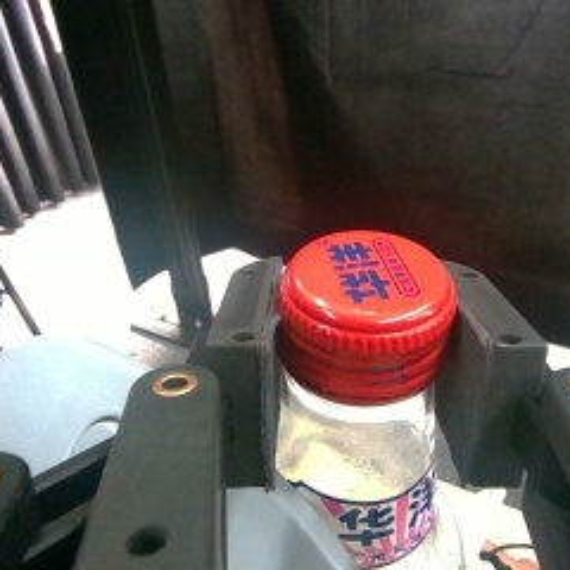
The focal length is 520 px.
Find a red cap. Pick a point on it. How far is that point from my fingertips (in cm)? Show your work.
Where the fingertips would meet: at (353, 315), depth ≈ 11.2 cm
Red cap: at (366, 302), depth ≈ 8.5 cm
Ahead = object depth - fingertip depth = 8.5 - 11.2 = -2.7 cm
Right of the fingertips ≈ 0.0 cm
Down from the fingertips ≈ -0.4 cm
Distance = sqrt(ahead^2 + right^2 + down^2) = sqrt((-2.7)^2 + 0.0^2 + (-0.4)^2) = 2.7 cm
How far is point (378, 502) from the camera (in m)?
0.090
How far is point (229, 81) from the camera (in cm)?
126.6
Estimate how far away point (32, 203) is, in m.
2.088
